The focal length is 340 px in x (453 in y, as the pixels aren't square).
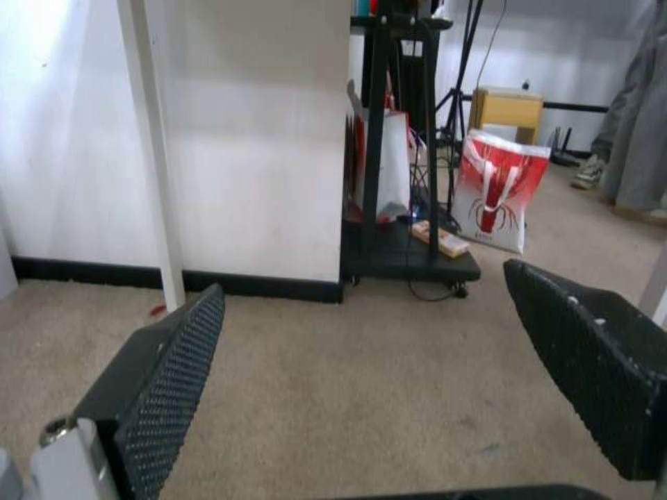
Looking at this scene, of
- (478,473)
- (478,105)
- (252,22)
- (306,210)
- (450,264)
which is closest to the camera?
(478,473)

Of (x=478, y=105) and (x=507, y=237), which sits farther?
(x=478, y=105)

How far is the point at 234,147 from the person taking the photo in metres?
0.82

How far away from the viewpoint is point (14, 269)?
0.93 m

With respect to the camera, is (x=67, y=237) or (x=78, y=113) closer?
(x=78, y=113)

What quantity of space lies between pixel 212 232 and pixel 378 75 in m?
0.54

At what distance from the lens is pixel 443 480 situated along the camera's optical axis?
570 mm

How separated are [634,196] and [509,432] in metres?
1.66

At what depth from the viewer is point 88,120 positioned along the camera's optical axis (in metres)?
0.81

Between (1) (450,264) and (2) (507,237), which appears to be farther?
(2) (507,237)

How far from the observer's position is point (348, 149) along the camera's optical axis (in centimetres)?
113.4

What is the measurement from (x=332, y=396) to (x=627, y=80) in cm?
251.1

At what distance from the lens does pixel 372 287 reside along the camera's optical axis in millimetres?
1035

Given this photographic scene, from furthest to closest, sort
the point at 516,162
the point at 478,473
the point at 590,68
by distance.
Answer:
1. the point at 590,68
2. the point at 516,162
3. the point at 478,473

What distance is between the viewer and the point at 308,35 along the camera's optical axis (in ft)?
2.44

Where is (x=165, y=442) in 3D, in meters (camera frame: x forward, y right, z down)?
(0.078, -0.040, 0.032)

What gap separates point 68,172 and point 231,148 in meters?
0.43

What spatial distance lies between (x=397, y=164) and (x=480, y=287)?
15.53 inches

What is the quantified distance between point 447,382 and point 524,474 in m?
0.20

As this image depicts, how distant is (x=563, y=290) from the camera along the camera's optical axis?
0.303ft

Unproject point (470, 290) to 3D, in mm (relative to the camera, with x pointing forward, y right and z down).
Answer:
(1064, 424, 82)

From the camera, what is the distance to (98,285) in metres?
0.94

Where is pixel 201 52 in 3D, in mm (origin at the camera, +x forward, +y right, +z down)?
(756, -304, -344)
